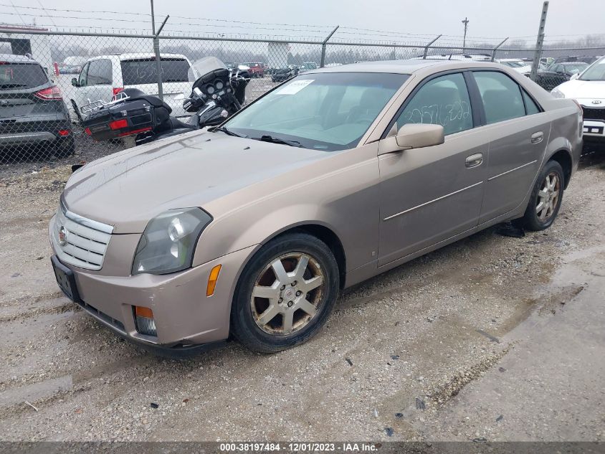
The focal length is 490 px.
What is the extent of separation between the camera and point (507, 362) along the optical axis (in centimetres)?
278

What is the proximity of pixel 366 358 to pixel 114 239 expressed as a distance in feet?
5.07

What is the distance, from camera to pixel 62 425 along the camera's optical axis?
7.65 ft

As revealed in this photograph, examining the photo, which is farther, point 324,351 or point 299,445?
point 324,351

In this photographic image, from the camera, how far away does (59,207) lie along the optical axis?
308cm

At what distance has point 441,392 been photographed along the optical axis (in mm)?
2528

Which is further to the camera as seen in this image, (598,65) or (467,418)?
(598,65)

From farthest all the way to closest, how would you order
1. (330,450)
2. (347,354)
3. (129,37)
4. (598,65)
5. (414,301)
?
1. (598,65)
2. (129,37)
3. (414,301)
4. (347,354)
5. (330,450)

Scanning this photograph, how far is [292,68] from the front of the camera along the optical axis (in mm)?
9086

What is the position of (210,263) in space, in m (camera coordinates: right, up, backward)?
(-0.45, -0.18, -2.39)

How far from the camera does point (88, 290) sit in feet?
8.46

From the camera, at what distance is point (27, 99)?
6966mm

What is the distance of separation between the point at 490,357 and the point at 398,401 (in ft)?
2.33

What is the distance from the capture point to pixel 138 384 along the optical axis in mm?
2644

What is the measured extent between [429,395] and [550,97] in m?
3.36

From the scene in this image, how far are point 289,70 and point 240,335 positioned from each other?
7239 millimetres

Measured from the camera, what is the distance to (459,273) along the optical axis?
396 cm

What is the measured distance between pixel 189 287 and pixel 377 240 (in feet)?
4.29

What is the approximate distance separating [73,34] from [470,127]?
18.2ft

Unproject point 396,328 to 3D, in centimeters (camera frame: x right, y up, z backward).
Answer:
(61, -66, -316)

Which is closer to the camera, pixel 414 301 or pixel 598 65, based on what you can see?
pixel 414 301

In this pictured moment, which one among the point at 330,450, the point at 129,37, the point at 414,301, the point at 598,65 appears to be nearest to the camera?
the point at 330,450

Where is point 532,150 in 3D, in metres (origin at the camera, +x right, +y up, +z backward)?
(1.99, 0.66, -4.20)
